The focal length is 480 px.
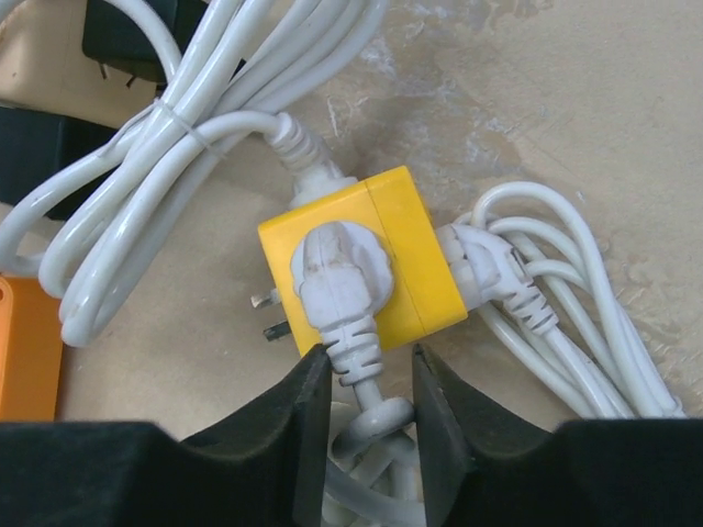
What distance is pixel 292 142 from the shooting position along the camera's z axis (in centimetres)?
16.6

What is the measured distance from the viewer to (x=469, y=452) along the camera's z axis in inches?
2.52

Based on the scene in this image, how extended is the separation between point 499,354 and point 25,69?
0.215m

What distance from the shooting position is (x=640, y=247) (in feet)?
0.667

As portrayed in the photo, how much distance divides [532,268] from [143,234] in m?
0.145

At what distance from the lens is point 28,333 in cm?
21.0

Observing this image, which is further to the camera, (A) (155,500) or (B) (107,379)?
(B) (107,379)

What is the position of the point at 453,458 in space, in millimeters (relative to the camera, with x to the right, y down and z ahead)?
(14, 26, 63)

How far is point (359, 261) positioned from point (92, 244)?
8.4 centimetres

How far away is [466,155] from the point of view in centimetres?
22.3

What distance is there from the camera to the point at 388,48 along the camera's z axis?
9.37 inches

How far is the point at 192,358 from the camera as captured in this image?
234 mm

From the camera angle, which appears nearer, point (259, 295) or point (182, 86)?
point (182, 86)

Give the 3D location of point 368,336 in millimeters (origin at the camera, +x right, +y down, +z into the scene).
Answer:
(5, 20, 131)

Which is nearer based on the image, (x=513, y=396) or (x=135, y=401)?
(x=513, y=396)

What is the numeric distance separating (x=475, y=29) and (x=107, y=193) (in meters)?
0.184

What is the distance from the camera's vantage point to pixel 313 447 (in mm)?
93

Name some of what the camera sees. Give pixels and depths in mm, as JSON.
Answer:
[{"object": "yellow cube socket", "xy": [404, 236], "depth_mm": 159}, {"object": "white plug", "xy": [338, 269], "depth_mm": 136}]
